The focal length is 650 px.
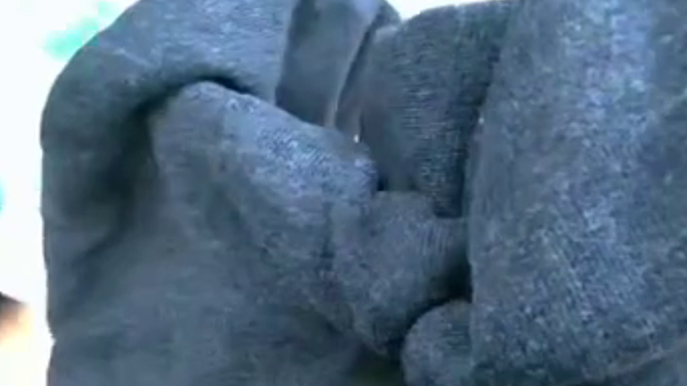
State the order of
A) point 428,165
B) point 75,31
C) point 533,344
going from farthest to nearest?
1. point 75,31
2. point 428,165
3. point 533,344

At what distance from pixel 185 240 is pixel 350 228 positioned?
3.9 centimetres

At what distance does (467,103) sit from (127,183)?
0.241 feet

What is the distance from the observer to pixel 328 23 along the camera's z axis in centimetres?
14.0

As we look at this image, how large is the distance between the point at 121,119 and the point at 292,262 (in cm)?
4.8

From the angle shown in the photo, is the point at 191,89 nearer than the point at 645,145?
No

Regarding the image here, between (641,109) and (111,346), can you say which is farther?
(111,346)

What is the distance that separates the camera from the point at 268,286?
11.3 cm

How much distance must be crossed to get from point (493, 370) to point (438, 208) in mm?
32

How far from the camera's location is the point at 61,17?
1.776 feet

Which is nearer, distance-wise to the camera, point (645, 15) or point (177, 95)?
point (645, 15)

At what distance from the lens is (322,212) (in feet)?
0.348

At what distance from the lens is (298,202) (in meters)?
0.107

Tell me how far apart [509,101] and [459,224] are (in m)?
0.020

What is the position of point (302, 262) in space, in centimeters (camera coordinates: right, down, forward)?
(-0.6, 1.1, 10.5)

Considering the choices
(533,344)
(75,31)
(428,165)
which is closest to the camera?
(533,344)

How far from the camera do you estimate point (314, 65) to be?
0.458 feet

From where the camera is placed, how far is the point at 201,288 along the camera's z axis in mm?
122

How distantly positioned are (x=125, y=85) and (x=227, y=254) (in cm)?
3.7

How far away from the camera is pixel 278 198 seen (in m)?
0.108

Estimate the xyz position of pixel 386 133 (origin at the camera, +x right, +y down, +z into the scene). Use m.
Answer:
(0.007, -0.010, 0.110)

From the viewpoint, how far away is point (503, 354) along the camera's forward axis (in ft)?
0.253

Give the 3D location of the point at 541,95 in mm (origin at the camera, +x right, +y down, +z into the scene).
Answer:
(26, -13, 85)
